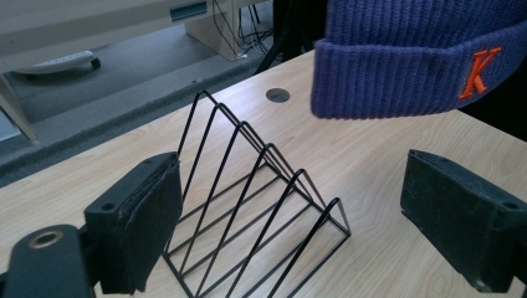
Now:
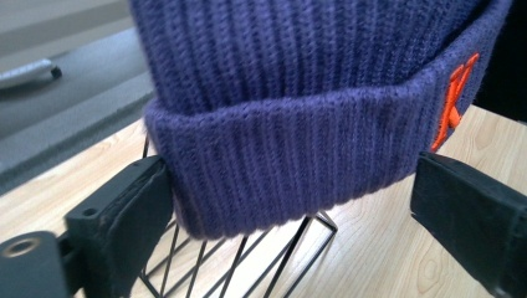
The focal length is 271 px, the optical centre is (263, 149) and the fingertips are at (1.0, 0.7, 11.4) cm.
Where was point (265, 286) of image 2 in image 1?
[275, 279]
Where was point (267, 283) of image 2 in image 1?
[277, 277]
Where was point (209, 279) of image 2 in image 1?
[225, 265]
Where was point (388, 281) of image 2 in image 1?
[396, 290]
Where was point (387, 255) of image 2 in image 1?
[397, 265]
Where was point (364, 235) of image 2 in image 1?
[377, 243]
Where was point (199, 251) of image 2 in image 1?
[221, 236]
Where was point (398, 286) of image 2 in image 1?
[406, 296]
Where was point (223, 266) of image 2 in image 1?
[239, 255]
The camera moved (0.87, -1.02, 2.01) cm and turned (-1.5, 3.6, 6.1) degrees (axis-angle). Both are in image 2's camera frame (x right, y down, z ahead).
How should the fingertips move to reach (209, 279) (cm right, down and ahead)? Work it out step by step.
Match in image 1: (225, 265)
Lens distortion: small
Without the rotation = (225, 265) rotated by (1.5, -3.6, -6.1) degrees = (220, 262)
Disparity in y = 262 - 279 = -17 px
Pixels from centre = 262 - 149 = 113 px
Depth = (focal length · move down - pixels from centre · move ahead) / disparity = (271 · (-1.02) - 113 · 2.01) / (-17) = (-276.42 - 227.13) / (-17) = -503.55 / (-17) = 29.6 cm
Right of the camera ≈ -6.0 cm
Down from the camera ≈ 14.4 cm
Offset = (right, down, depth) - fingertips = (-6.0, 14.4, 29.6) - (1.0, 0.7, 11.4) = (-7.0, 13.7, 18.2) cm
Between the fingers? no
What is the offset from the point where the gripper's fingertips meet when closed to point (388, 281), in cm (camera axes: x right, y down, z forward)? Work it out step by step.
Match in image 1: (396, 290)
Lens distortion: small
Without the rotation = (396, 290) rotated by (1.5, -3.6, -6.1) degrees = (387, 264)
Disparity in y = 264 - 281 = -17 px
Pixels from centre = 264 - 149 = 115 px
Depth = (focal length · move down - pixels from centre · move ahead) / disparity = (271 · (-1.02) - 115 · 2.01) / (-17) = (-276.42 - 231.15) / (-17) = -507.57 / (-17) = 29.9 cm
Right of the camera ≈ 13.9 cm
Down from the camera ≈ 14.7 cm
Offset = (right, down, depth) - fingertips = (13.9, 14.7, 29.9) - (1.0, 0.7, 11.4) = (12.9, 14.0, 18.5) cm
Between the fingers? no
